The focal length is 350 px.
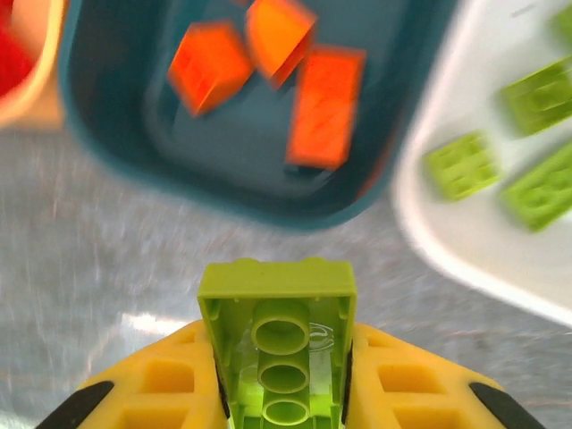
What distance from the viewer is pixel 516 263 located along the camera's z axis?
0.704 ft

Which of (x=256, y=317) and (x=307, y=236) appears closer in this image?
(x=256, y=317)

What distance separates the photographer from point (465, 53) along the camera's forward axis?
0.208 m

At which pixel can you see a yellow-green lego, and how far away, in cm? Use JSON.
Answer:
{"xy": [278, 322], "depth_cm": 7.6}

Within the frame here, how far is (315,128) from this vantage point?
8.08 inches

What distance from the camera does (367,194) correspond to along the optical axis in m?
0.157

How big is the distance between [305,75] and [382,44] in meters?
0.053

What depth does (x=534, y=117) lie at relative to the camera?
0.625ft

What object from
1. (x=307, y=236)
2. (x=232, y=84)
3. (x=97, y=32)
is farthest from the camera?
(x=307, y=236)

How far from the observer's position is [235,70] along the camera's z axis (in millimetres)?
198

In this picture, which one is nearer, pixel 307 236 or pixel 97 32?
pixel 97 32

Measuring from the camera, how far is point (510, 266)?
214 millimetres

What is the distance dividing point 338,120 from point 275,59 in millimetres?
49

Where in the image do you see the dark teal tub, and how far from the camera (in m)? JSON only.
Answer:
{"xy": [116, 134], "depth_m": 0.183}

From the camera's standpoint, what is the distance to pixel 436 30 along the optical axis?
5.97 inches

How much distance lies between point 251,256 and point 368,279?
0.256 feet

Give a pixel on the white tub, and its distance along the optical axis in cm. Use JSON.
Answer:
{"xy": [465, 242], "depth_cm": 21.6}

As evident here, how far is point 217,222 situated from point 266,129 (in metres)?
0.069

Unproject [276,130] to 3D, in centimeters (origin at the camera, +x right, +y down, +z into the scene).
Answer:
(-0.8, -5.1, 22.0)

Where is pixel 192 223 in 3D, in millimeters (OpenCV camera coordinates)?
(-64, 8, 231)
